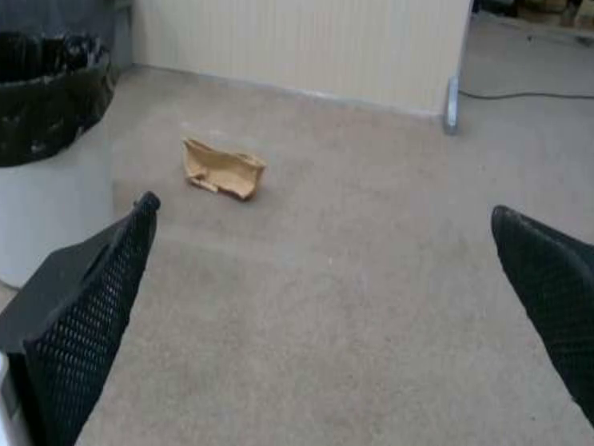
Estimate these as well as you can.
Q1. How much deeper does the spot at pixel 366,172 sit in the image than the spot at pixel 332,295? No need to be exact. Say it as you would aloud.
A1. Fourteen inches.

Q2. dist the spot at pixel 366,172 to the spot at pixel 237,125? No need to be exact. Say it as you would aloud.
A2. Seventeen inches.

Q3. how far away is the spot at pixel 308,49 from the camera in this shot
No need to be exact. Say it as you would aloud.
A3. Fifty-six inches.

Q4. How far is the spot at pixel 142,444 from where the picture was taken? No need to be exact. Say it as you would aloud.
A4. Eighteen inches.

